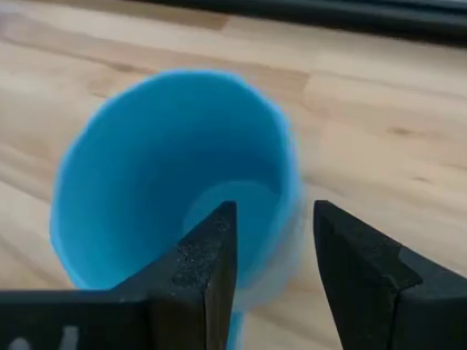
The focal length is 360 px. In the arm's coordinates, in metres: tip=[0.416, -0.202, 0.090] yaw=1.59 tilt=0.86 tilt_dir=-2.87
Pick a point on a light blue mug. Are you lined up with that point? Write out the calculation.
Light blue mug: at (159, 172)
Where the gripper would land if lowered straight down: (316, 264)
Offset right in the picture ≈ -0.064 m
Offset up in the picture ≈ 0.037 m
Picture right, in the arm's axes = (cos(yaw), sin(yaw)) = (cos(1.59), sin(1.59)) = (-0.019, 1.000)
Picture up, in the arm's axes = (-sin(yaw), cos(yaw)) = (-1.000, -0.019)
Move = offset right × picture right + offset up × picture up = -0.064 × (-0.019, 1.000) + 0.037 × (-1.000, -0.019) = (-0.036, -0.065) m
Goal = tip + move = (0.416, -0.202) + (-0.036, -0.065) = (0.380, -0.267) m
Distance to move = √((-0.036)² + (-0.065)²) = 0.074 m
Lined up (within 0.02 m)? 0.074 ≥ 0.02, so no
